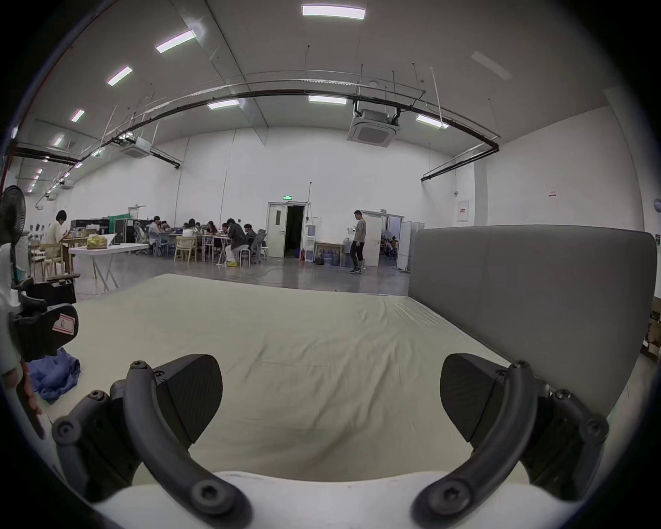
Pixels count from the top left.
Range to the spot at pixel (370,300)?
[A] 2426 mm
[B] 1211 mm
[B]
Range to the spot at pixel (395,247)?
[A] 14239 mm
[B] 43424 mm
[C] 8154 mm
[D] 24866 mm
[C]
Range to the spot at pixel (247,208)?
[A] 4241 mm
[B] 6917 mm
[B]
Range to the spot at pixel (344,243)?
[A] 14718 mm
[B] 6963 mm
[B]
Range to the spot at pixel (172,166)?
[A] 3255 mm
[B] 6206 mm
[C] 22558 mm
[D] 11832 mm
[B]
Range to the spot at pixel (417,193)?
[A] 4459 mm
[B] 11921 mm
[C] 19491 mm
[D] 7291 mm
[D]
